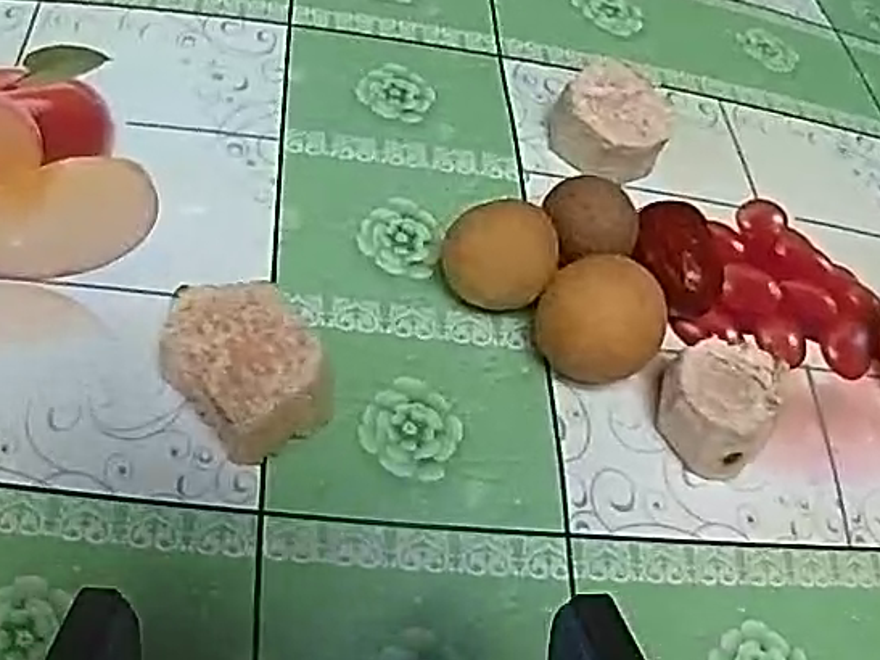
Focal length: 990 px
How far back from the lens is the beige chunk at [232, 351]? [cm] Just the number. 17.4
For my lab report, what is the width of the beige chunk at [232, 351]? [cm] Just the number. 2.4
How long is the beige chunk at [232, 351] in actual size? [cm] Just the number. 3.4
